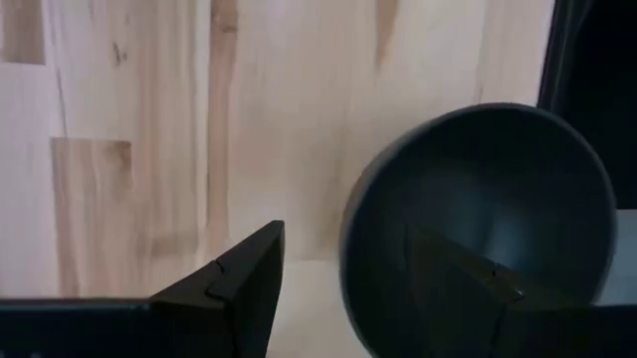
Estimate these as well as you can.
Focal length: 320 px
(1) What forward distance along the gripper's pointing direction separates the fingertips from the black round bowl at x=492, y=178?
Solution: Around 0.089 metres
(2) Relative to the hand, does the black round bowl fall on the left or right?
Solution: Right
